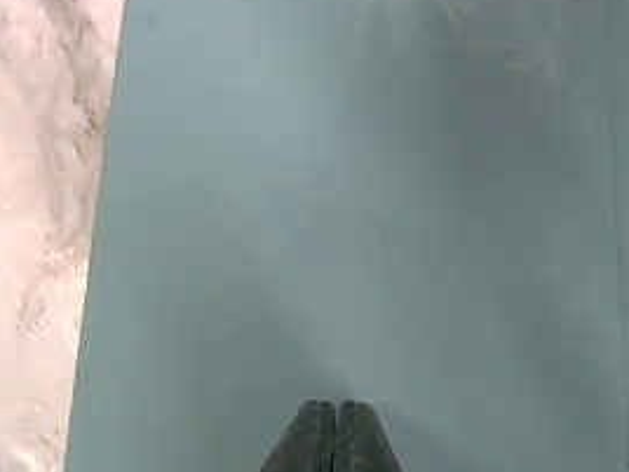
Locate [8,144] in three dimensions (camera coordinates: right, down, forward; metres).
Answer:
(-0.054, -0.016, 0.168)

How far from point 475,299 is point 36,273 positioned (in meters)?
0.076

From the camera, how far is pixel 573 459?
5.78 inches

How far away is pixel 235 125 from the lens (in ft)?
0.536

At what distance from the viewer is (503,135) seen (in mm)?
158

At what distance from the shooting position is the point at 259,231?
160 millimetres

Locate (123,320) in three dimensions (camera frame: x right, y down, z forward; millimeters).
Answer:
(-32, 15, 159)

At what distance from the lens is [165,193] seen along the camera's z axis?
0.163 metres

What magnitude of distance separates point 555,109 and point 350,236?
0.041 m

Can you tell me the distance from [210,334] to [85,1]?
6.5 cm

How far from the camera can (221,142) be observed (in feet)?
0.535

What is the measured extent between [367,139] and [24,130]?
0.061 m

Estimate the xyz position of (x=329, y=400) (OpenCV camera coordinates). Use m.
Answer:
(0.003, 0.028, 0.153)

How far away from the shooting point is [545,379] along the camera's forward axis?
150mm

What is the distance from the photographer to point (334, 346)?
154 millimetres

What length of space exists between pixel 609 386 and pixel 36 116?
110mm

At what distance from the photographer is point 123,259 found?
6.35 inches

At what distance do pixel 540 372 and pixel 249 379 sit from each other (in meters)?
0.049
